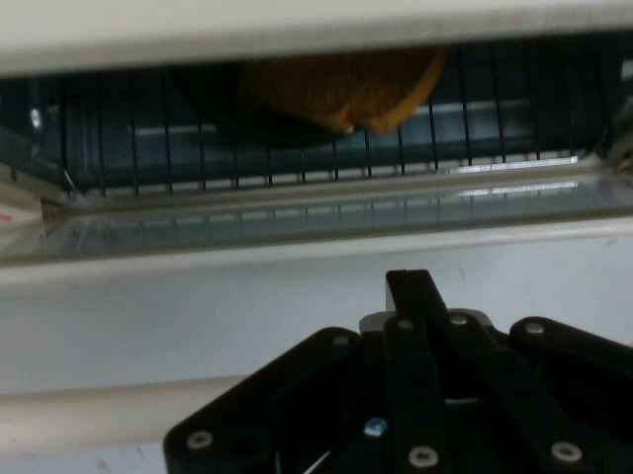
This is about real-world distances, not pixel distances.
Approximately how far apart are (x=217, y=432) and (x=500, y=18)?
0.124m

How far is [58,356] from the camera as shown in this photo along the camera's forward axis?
471mm

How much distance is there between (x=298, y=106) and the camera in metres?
0.362

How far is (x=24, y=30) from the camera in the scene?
158 mm

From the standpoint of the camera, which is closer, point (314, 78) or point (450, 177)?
point (314, 78)

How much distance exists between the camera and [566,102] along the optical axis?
1.512ft

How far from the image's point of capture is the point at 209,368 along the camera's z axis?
46.4 cm

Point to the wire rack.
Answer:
[297, 164]

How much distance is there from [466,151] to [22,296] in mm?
366

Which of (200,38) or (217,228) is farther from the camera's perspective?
(217,228)

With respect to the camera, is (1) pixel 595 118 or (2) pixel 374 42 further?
(1) pixel 595 118

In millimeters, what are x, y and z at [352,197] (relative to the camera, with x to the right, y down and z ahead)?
(27, -30, 447)

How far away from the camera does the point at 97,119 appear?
46.1cm

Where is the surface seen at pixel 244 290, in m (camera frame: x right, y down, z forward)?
(-0.057, 0.043, 0.471)

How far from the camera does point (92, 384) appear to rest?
469 millimetres

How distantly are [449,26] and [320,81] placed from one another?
200 millimetres

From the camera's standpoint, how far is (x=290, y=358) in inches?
5.28

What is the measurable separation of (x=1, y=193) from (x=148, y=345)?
163 millimetres
